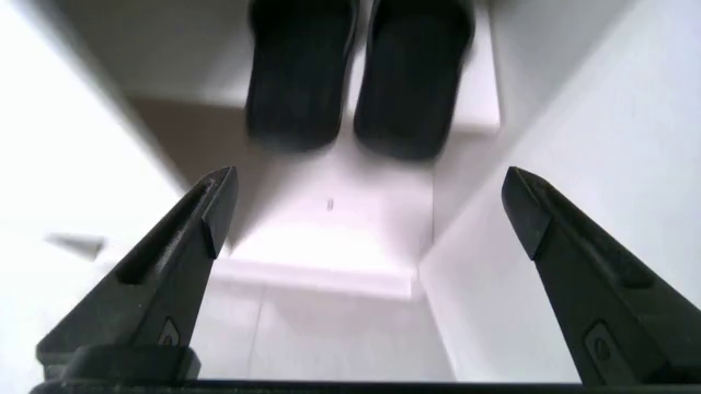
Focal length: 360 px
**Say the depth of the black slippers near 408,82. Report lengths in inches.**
8.8 inches

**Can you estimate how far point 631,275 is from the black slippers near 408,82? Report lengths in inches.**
6.7 inches

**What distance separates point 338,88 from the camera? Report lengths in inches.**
9.0 inches

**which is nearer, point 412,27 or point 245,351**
point 412,27

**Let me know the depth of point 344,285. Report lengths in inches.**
15.2 inches

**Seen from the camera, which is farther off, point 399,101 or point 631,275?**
point 399,101

